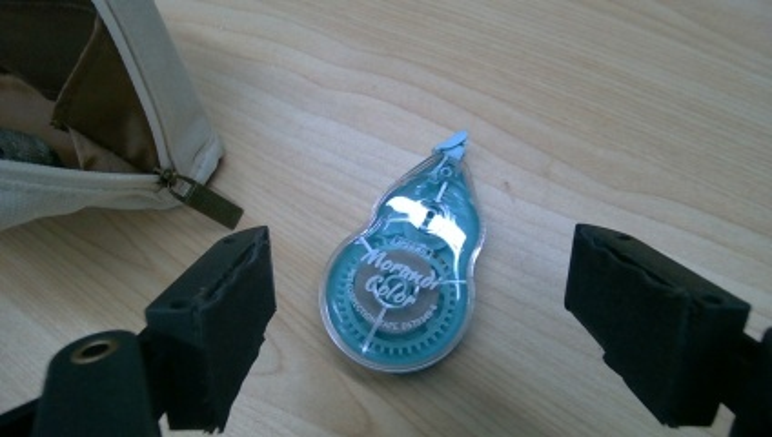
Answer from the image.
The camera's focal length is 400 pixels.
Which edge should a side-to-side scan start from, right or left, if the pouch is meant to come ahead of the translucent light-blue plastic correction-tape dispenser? left
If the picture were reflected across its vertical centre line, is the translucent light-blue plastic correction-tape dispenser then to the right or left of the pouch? left
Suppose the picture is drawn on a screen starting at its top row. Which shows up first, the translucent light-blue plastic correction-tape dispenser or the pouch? the pouch
